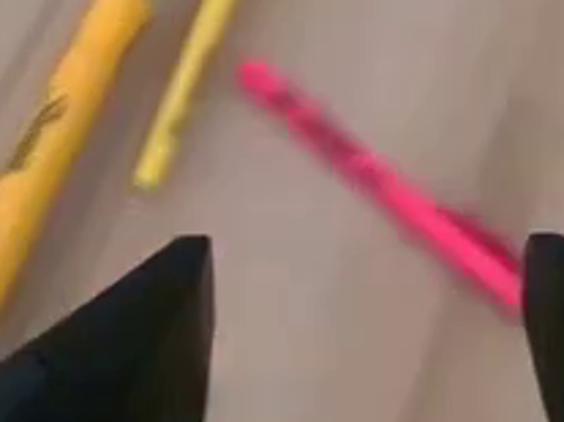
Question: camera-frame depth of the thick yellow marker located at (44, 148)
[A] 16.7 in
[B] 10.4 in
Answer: B

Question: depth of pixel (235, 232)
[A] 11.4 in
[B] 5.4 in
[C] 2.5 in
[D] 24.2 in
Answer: A

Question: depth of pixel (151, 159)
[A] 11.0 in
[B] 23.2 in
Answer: A

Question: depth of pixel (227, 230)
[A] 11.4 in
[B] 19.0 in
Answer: A

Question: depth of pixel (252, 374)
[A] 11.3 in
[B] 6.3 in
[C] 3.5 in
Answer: A

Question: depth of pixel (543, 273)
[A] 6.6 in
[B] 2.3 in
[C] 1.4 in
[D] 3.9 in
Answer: D

